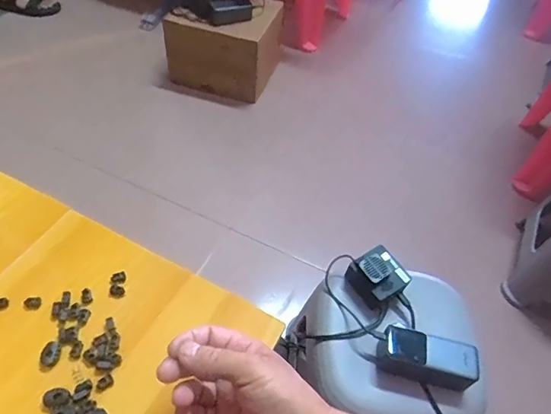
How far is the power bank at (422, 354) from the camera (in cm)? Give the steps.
Edges: (377, 345), (479, 372)
Real span ≈ 15.4 cm
Apparent span = √((479 − 377)² + (372 − 345)²) = 106 px
Focal length ≈ 430 px
Distance = focal length × real span ÷ apparent span = 430 × 15.4 ÷ 106 = 62.5 cm
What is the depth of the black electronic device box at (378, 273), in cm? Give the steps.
Edges: (360, 255), (394, 296)
Real span ≈ 8.6 cm
Apparent span = √((394 − 360)² + (296 − 255)²) = 53 px
Distance = focal length × real span ÷ apparent span = 430 × 8.6 ÷ 53 = 69.8 cm
